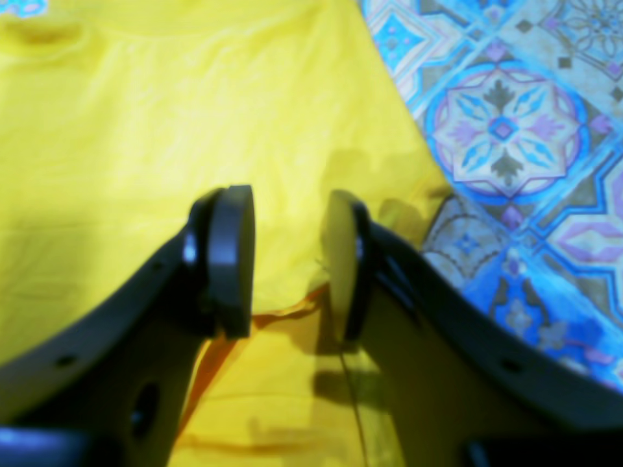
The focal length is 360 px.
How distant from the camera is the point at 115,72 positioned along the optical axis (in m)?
0.252

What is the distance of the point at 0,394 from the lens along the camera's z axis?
0.045 metres

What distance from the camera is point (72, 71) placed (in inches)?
10.14

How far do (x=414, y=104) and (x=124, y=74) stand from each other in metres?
0.205

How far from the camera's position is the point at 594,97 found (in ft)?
0.706

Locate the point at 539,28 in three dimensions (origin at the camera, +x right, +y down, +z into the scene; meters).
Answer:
(0.138, -0.125, 0.226)

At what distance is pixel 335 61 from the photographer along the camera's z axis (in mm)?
236

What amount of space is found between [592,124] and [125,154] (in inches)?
11.40

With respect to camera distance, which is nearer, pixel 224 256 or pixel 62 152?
pixel 224 256

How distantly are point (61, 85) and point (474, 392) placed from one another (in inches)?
12.76

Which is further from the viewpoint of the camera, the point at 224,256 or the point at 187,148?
the point at 187,148

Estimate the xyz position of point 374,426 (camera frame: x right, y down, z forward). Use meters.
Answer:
(0.033, 0.103, 0.192)

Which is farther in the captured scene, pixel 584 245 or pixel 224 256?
pixel 584 245

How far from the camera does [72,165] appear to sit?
241mm

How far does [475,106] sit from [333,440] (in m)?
0.209

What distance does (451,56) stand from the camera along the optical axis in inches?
9.01

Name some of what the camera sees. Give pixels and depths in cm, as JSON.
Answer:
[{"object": "shirt", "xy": [32, 162], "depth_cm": 24.6}]

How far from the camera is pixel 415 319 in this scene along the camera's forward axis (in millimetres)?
72
